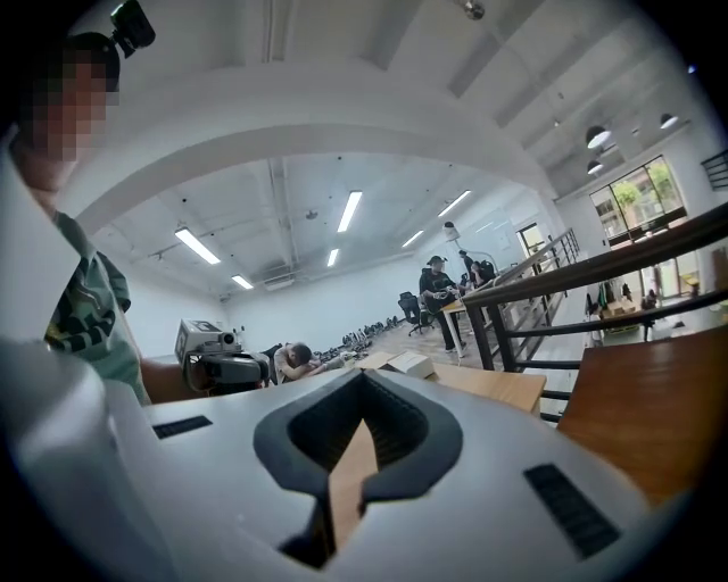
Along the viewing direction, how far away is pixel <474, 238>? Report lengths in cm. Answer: 491 centimeters.
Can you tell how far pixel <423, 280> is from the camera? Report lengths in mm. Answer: 2670 millimeters.
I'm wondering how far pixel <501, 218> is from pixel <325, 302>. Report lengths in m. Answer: 6.11 meters.
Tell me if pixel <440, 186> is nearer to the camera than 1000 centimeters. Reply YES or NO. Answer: YES.
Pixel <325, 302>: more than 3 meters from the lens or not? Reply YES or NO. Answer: YES.
